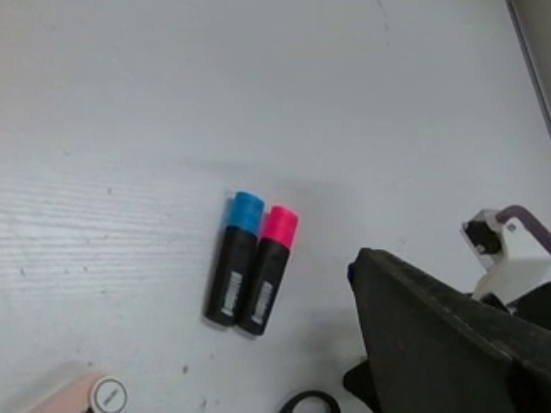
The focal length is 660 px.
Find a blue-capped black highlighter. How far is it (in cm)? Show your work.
Pixel: (246, 209)
Edges: (219, 325), (251, 194)
Apparent size = √((251 - 219)² + (325 - 194)²) = 135 px
Real size ≈ 10.7 cm
Depth = focal length × real size / apparent size = 660 × 10.7 / 135 = 52.3 cm
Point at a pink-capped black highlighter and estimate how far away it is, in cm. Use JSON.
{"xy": [275, 240], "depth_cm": 51.5}
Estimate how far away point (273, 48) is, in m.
0.61
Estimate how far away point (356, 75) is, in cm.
66.3
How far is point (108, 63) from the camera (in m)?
0.51
